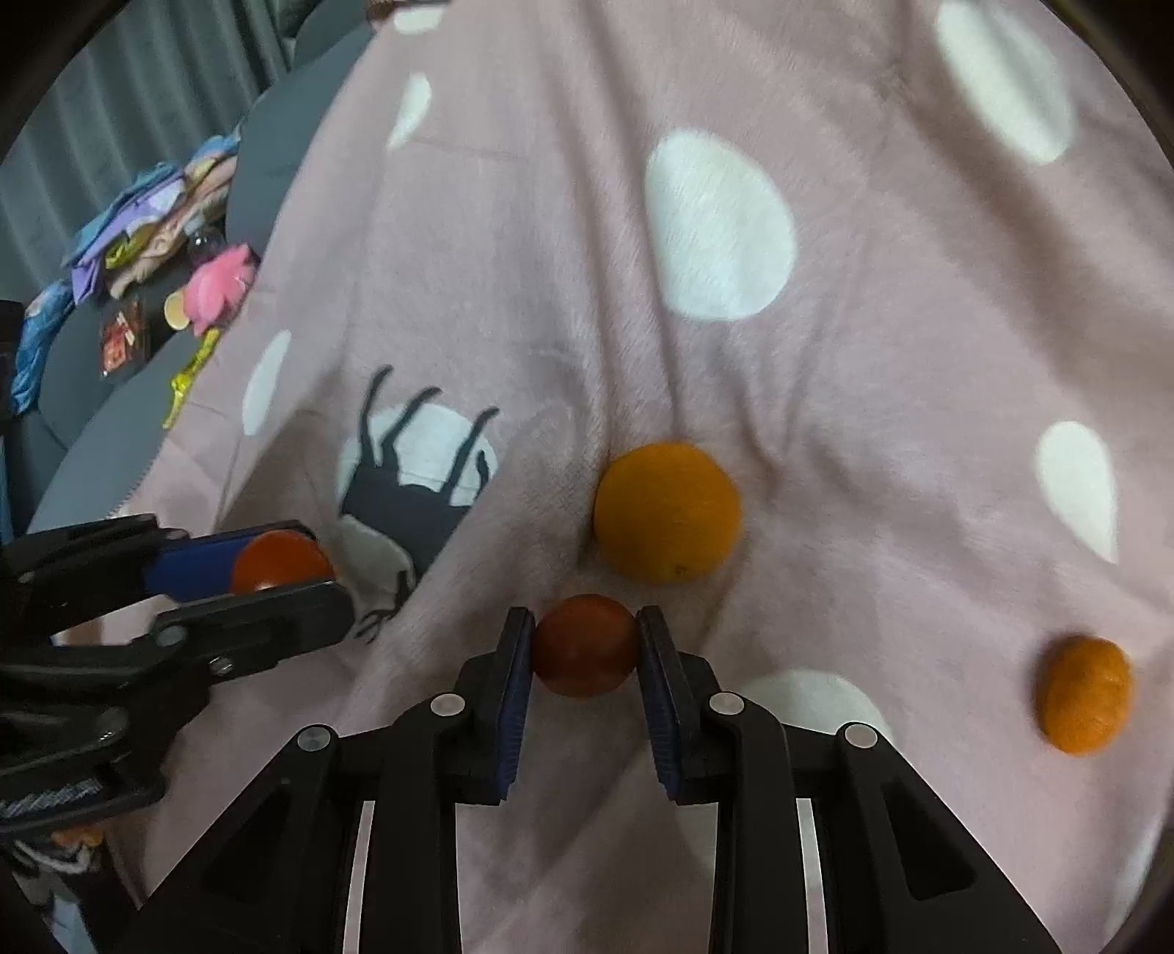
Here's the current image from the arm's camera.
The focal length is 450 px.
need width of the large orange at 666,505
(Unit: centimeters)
Roughly 4.3 centimeters.
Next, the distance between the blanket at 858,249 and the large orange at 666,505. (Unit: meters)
Roughly 0.119 meters.
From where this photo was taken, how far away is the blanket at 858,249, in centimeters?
Roughly 12.2 centimeters.
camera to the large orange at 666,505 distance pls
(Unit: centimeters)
Roughly 12.4 centimeters.
